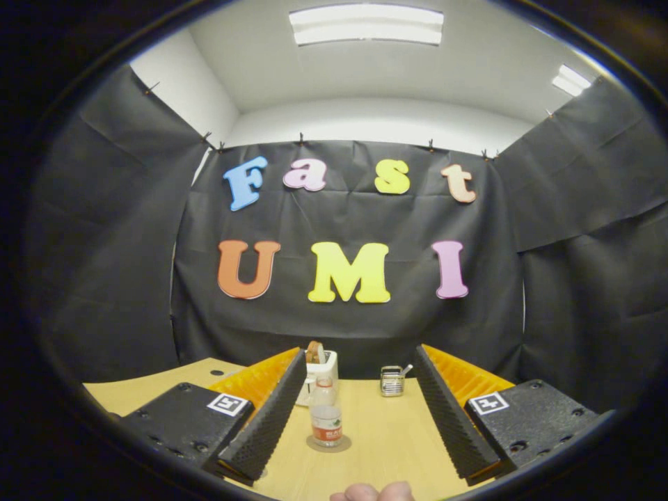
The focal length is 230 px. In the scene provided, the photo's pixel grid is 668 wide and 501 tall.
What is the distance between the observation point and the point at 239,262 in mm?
1040

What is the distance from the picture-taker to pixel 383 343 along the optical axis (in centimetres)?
82.9

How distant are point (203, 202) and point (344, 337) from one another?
1.158 meters

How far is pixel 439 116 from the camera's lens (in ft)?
5.343

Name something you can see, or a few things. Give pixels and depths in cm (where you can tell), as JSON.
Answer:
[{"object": "table", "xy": [388, 438]}, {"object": "bottle", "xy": [326, 412]}, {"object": "coaster", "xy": [339, 447]}, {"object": "small metal container", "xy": [392, 381], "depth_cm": 59.5}, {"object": "white toaster", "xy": [320, 376]}]

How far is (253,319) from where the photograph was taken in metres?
0.918

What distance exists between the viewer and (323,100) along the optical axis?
193.8cm

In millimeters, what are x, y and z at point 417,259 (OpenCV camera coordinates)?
(368, 43, 957)

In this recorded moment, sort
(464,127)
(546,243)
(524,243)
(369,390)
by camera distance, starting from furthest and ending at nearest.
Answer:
(464,127)
(524,243)
(546,243)
(369,390)

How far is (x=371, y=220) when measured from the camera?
105.4cm

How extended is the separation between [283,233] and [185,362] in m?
0.971

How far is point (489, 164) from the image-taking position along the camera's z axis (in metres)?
1.114

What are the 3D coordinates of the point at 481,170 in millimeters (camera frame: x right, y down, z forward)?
(888, -586, 1106)

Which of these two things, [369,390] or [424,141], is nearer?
[369,390]

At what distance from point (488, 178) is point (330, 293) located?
1.180 m

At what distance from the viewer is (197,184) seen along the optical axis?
123.2cm

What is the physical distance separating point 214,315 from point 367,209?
0.944m

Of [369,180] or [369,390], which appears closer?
[369,390]
